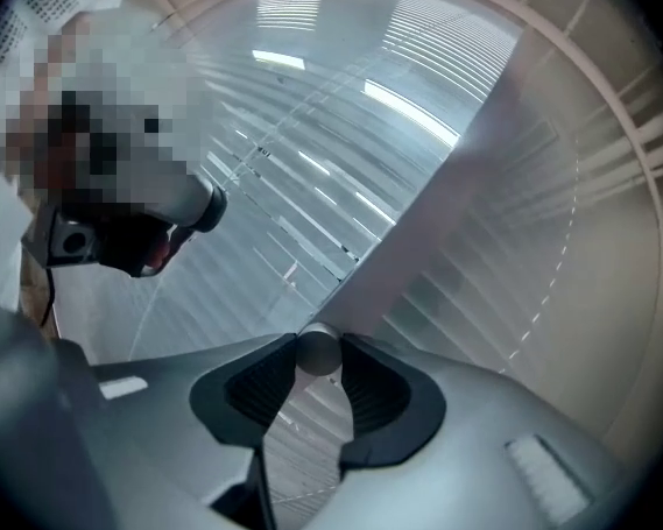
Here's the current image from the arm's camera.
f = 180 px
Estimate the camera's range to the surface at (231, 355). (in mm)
70

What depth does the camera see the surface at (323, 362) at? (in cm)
10.9

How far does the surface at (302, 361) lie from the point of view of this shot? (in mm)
108

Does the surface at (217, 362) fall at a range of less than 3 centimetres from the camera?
No

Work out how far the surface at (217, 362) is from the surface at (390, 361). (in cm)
7.6

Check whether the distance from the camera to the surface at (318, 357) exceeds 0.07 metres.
Yes

